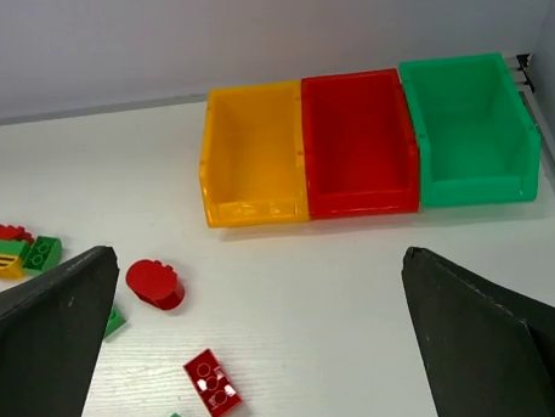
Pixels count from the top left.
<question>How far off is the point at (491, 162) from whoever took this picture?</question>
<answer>23 inches</answer>
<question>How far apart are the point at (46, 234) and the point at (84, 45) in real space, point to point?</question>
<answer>11 inches</answer>
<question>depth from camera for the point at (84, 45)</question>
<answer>26 inches</answer>
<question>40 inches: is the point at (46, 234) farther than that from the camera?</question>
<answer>No</answer>
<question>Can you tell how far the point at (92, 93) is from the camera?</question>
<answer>29 inches</answer>
